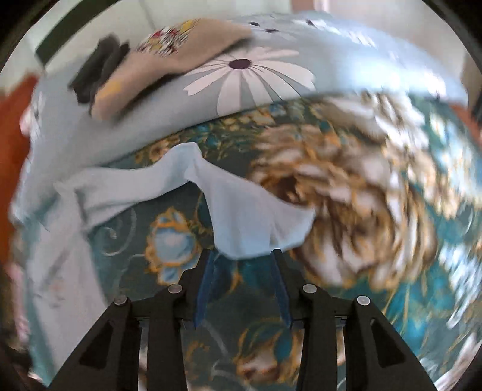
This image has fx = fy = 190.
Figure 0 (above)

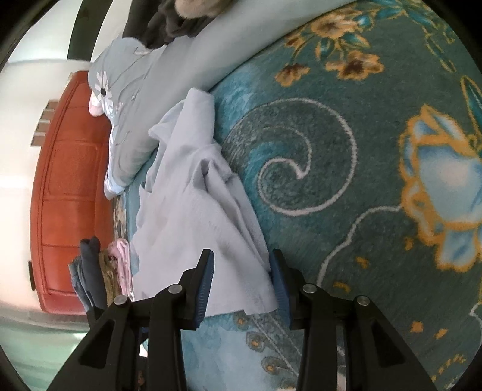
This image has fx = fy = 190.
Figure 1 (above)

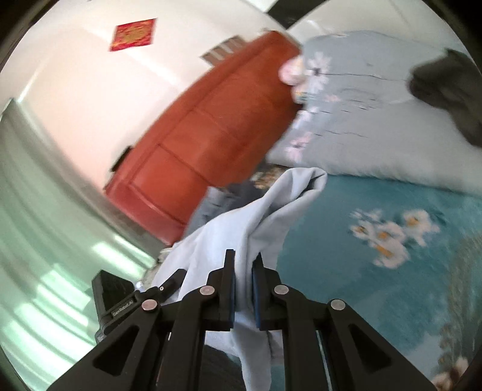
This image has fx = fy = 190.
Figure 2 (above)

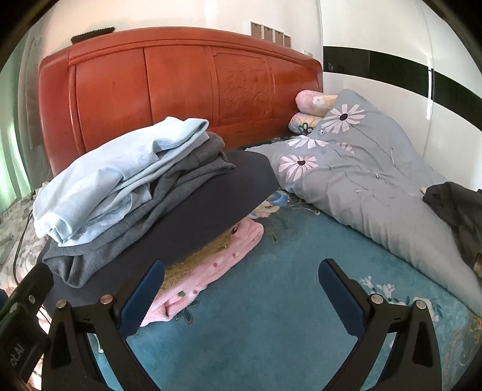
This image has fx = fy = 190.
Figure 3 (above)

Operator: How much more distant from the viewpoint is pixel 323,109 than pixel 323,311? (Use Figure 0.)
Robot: 164mm
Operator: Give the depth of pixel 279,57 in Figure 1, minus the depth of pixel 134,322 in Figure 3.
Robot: 66mm
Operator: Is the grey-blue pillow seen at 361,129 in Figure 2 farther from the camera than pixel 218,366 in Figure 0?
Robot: yes
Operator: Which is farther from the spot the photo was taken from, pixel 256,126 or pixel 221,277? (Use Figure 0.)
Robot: pixel 256,126
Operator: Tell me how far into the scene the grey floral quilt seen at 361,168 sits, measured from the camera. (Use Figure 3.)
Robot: 530mm
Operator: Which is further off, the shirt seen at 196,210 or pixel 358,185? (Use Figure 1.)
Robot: the shirt seen at 196,210
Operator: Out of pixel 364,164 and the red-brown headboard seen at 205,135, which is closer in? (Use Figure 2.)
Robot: pixel 364,164
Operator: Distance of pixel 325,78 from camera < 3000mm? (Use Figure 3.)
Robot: yes
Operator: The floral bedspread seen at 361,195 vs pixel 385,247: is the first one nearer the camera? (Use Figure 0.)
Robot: no
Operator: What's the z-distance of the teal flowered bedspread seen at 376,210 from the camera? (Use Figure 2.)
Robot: 347mm
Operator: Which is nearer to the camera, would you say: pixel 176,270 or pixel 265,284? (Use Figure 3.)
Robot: pixel 176,270
